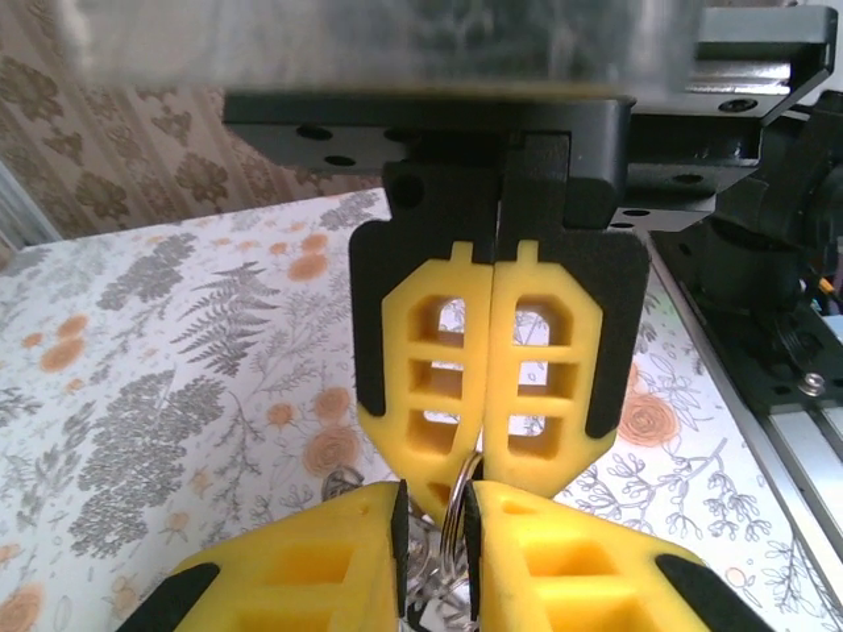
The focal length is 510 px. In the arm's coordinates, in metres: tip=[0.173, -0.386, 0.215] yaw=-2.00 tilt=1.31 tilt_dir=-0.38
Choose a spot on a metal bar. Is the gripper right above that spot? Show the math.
Metal bar: at (809, 532)
Spot straight below the gripper: (451, 544)
Error right in the image ≈ 0.156 m
Error up in the image ≈ 0.075 m
Image right, in the arm's axes = (cos(yaw), sin(yaw)) = (cos(-2.00), sin(-2.00)) = (-0.416, -0.909)
Image up, in the arm's axes = (-sin(yaw), cos(yaw)) = (0.909, -0.416)
Move = error right * image right + error up * image up = 0.156 * (-0.416, -0.909) + 0.075 * (0.909, -0.416) = (0.003, -0.173) m
Goal = tip + move = (0.173, -0.386) + (0.003, -0.173) = (0.176, -0.559) m
Length of the move = sqrt(0.003^2 + (-0.173)^2) = 0.173 m
Lined up (within 0.02 m)? 0.173 >= 0.02, so no
